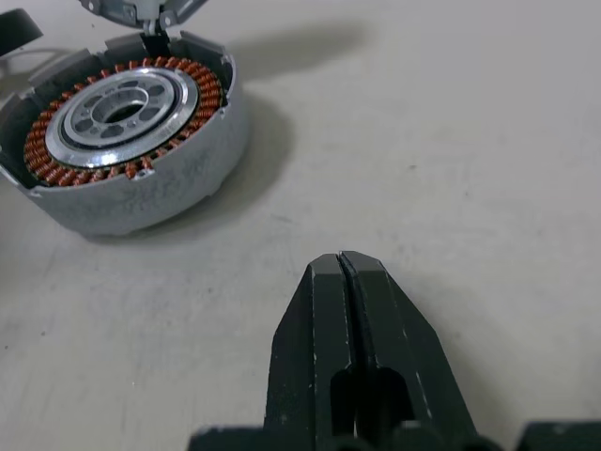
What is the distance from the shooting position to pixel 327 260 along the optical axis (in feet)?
0.29

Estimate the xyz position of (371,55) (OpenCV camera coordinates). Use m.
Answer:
(0.035, -0.082, 0.177)

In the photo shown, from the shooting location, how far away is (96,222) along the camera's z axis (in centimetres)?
12.2

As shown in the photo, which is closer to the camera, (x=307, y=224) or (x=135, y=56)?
(x=307, y=224)

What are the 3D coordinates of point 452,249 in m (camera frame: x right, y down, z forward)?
(0.047, 0.007, 0.114)

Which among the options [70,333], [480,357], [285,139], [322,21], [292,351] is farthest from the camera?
[322,21]

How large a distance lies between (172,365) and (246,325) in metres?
0.02

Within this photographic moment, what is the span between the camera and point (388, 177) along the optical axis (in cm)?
13.4

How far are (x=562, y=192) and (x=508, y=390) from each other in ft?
0.23

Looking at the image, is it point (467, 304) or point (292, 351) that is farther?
point (467, 304)

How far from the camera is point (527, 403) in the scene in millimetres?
88

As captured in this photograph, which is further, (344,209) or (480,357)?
(344,209)

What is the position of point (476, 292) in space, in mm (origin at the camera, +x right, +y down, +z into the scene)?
(51, 19, 105)

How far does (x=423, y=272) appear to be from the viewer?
11.1 centimetres

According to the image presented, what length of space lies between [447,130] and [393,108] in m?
0.02

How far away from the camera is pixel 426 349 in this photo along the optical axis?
0.211ft

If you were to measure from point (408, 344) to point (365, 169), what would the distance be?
0.277ft

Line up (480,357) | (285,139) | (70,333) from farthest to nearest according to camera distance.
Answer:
(285,139) > (70,333) > (480,357)

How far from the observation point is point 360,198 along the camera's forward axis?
13.0cm

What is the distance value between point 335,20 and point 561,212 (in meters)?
0.15

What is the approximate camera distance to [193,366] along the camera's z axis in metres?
0.10

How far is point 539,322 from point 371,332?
0.06m

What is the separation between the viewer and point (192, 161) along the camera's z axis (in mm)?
119
